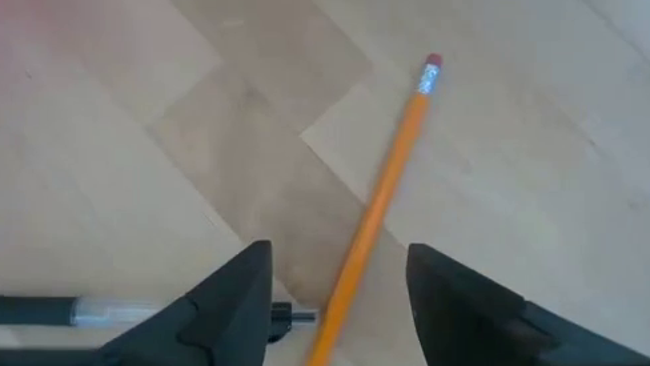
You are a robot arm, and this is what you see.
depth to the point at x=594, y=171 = 0.19 metres
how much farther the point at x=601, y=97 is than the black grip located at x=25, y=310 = 0.04 metres
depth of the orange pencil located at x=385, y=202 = 0.18 metres
